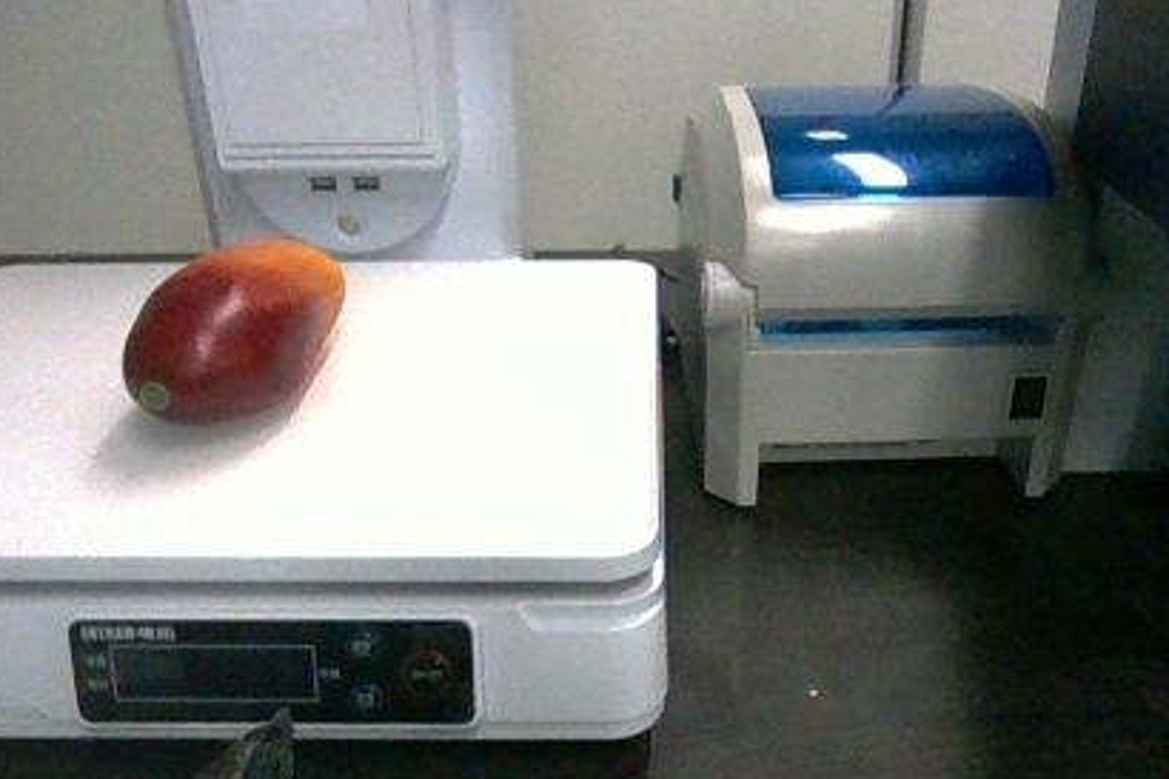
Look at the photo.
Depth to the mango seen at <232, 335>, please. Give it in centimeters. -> Relative to the camera, the mango seen at <232, 335> sits at a depth of 41.1 cm.
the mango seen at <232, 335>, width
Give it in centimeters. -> The span of the mango seen at <232, 335> from edge to edge is 7.3 cm.
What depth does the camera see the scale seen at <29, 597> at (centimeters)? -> The scale seen at <29, 597> sits 36.8 cm from the camera.
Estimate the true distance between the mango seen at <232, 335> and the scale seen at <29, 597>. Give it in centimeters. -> As the crow flies, the mango seen at <232, 335> to the scale seen at <29, 597> is 11.2 cm.
